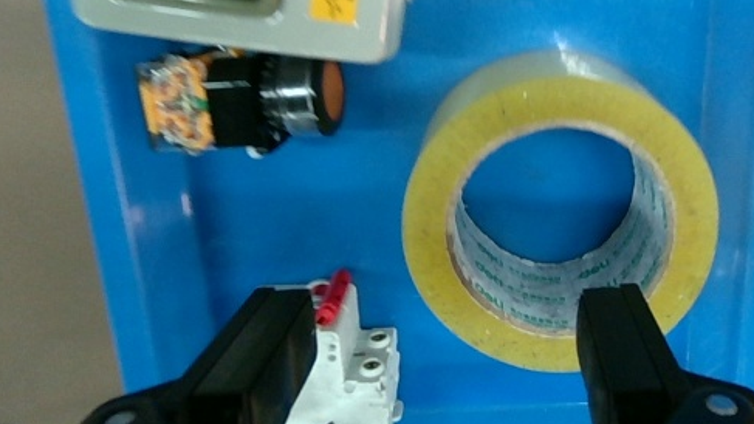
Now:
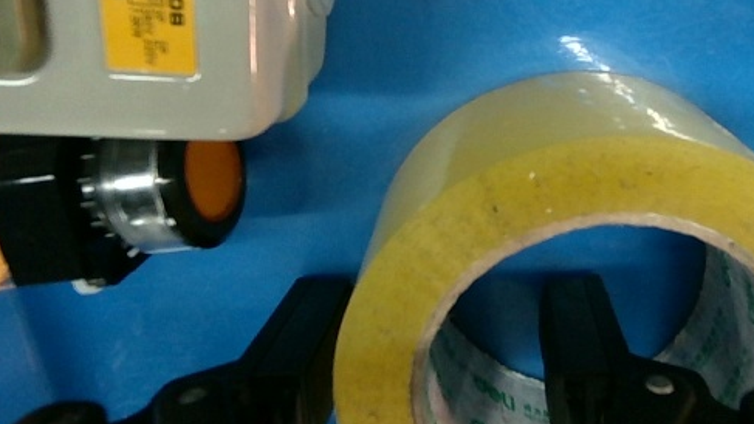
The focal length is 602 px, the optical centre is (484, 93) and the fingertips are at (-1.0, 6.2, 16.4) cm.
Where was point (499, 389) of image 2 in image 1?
[493, 255]
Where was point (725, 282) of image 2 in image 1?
[643, 190]
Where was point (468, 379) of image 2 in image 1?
[474, 243]
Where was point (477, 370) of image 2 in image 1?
[480, 241]
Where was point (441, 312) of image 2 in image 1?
[469, 172]
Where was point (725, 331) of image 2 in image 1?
[640, 223]
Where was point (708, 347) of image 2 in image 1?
[630, 235]
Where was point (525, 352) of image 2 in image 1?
[512, 238]
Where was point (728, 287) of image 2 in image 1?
[644, 192]
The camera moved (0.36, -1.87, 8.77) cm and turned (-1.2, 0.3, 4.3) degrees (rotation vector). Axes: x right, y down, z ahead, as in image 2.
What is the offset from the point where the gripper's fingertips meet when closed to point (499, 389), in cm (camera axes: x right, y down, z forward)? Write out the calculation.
Same point in image 1: (493, 255)
Lens distortion: small
With the camera's turn undone = (493, 255) rotated by (1.2, -0.3, -4.3) degrees = (501, 241)
Parallax in y = 241 - 389 = -148 px
Pixels from centre = 241 - 93 = 148 px
Depth = (focal length * move down - pixels from centre * move ahead) / parallax = (602 * (-1.87) - 148 * 8.77) / (-148) = (-1125.74 - 1297.96) / (-148) = -2423.7 / (-148) = 16.4 cm
Right of the camera = (x - centre x) * depth / focal length = (499 - 484) * 16.4 / 602 = 0.4 cm
Down from the camera = (y - centre y) * depth / focal length = (389 - 93) * 16.4 / 602 = 8.1 cm
Offset = (right, down, depth) - fingertips = (0.4, 8.1, 16.4) - (-1.0, 6.2, 16.4) = (1.4, 1.9, 0.0) cm
If I closed now, would that point be between the fingertips? no
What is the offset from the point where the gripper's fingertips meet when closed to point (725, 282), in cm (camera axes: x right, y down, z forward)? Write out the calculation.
Same point in image 1: (643, 190)
Lens distortion: small
With the camera's turn undone = (643, 190) rotated by (1.2, -0.3, -4.3) degrees = (645, 165)
Parallax in y = 165 - 282 = -117 px
Pixels from centre = 165 - 93 = 72 px
Depth = (focal length * move down - pixels from centre * move ahead) / parallax = (602 * (-1.87) - 72 * 8.77) / (-117) = (-1125.74 - 631.44) / (-117) = -1757.18 / (-117) = 15.0 cm
Right of the camera = (x - centre x) * depth / focal length = (725 - 484) * 15.0 / 602 = 6.0 cm
Down from the camera = (y - centre y) * depth / focal length = (282 - 93) * 15.0 / 602 = 4.7 cm
Offset = (right, down, depth) - fingertips = (6.0, 4.7, 15.0) - (-1.0, 6.2, 16.4) = (7.0, -1.5, -1.4) cm
If I closed now, would that point be between the fingertips? no
